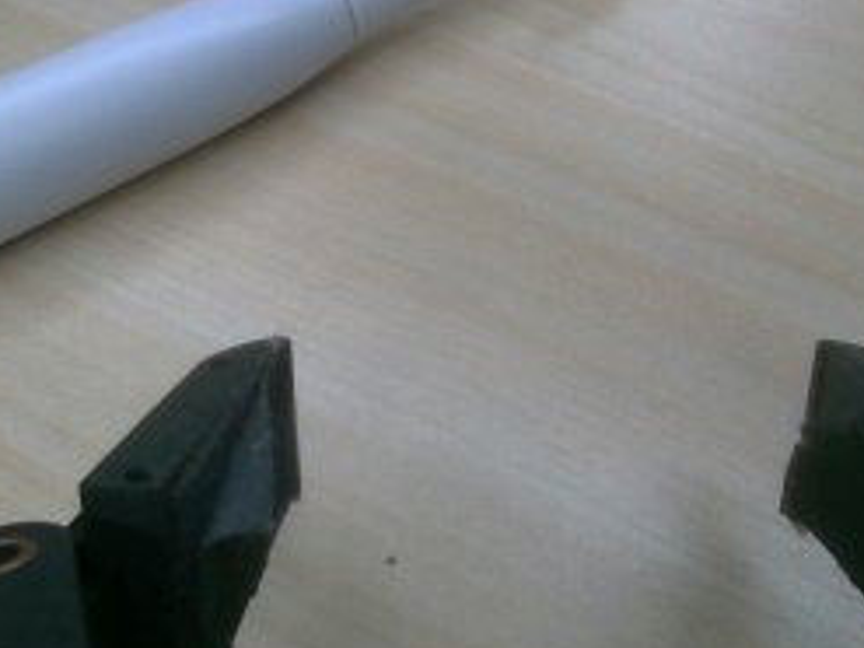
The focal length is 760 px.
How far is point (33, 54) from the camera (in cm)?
16.3
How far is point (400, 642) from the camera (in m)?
0.114
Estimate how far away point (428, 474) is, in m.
0.125
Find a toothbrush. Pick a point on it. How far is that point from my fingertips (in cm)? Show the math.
Where the fingertips would meet: pixel (538, 376), depth ≈ 11.2 cm
Toothbrush: pixel (71, 99), depth ≈ 13.6 cm
Forward = object depth - fingertip depth = 13.6 - 11.2 = 2.4 cm
Right of the fingertips ≈ -8.2 cm
Down from the fingertips ≈ -4.8 cm
Distance = sqrt(forward^2 + right^2 + down^2) = sqrt(2.4^2 + (-8.2)^2 + (-4.8)^2) = 9.8 cm
